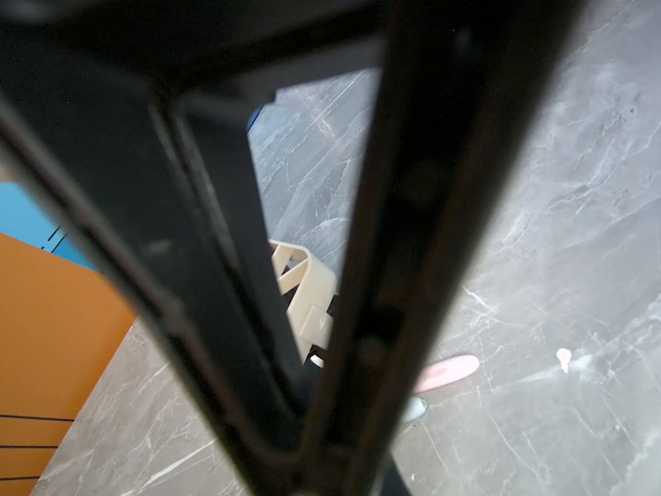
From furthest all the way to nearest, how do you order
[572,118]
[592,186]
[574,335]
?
[572,118] > [592,186] > [574,335]

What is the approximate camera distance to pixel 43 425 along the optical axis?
436 mm

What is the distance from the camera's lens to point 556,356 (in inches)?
7.15

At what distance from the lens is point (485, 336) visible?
0.685 feet

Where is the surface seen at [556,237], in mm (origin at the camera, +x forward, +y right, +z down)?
(214, 182, -8)

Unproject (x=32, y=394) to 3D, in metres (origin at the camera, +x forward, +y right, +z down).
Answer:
(0.424, -0.429, 0.197)

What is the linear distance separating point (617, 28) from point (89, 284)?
75.6cm

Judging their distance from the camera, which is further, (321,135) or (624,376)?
(321,135)

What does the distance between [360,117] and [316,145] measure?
0.083 metres

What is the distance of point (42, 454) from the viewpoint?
0.438m

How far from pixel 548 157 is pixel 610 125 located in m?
0.052

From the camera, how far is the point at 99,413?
1.376 feet

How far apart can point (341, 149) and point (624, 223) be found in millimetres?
328

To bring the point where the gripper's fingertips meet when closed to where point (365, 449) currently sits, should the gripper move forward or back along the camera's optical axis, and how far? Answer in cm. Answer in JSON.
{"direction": "back", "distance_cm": 6.6}

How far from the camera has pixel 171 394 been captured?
0.361m

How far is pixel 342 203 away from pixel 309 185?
83 millimetres

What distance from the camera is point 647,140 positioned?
0.211 m

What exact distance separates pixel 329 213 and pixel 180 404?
0.282 m

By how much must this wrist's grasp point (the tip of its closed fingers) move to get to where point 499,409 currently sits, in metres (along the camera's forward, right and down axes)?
(0.089, 0.110, 0.054)

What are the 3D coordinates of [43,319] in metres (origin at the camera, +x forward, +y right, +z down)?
(0.427, -0.417, 0.098)

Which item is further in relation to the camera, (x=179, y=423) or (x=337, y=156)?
(x=337, y=156)

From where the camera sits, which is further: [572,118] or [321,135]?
[321,135]

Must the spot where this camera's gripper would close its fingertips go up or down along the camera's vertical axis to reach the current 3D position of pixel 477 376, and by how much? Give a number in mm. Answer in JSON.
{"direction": "down", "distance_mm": 39}

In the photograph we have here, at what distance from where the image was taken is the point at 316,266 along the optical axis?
0.625 ft

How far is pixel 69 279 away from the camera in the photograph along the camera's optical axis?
0.444m

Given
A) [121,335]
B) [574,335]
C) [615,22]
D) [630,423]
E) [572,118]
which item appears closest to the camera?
[630,423]

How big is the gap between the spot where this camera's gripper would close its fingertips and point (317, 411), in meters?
0.072
